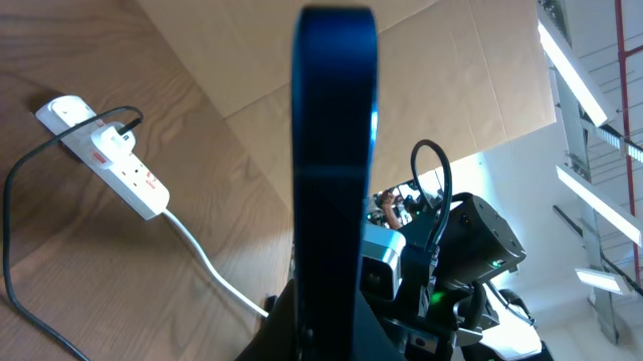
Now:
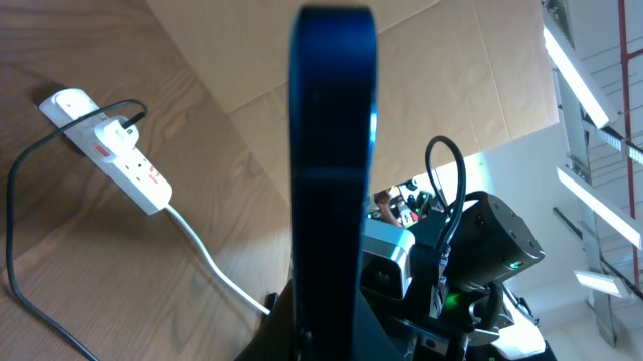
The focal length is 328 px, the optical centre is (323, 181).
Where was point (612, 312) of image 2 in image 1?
[613, 310]
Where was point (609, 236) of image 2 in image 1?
[609, 233]
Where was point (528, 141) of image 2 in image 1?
[528, 140]
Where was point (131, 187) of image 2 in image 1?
[128, 192]
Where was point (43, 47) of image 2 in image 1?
[39, 54]
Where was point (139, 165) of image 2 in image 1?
[136, 171]
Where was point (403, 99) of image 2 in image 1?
[400, 101]
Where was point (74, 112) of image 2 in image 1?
[71, 119]
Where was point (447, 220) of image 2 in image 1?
moved
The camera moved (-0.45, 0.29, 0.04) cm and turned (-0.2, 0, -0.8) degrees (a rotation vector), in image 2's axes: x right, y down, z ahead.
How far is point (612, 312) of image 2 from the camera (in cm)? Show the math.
In image 1: (613, 310)
Lens distortion: small
Corrected for the turn = (613, 310) rotated by (0.2, 0, 0.8) degrees = (611, 313)
Disparity in x = 611 - 612 = -1 px, too small to triangulate
Estimated depth: about 442.3 cm
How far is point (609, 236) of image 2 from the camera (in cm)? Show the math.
In image 1: (609, 233)
Lens distortion: small
Corrected for the turn = (609, 233) rotated by (0.2, 0, 0.8) degrees = (608, 236)
Disparity in x = 608 - 609 = -1 px, too small to triangulate
Estimated depth: about 414.9 cm
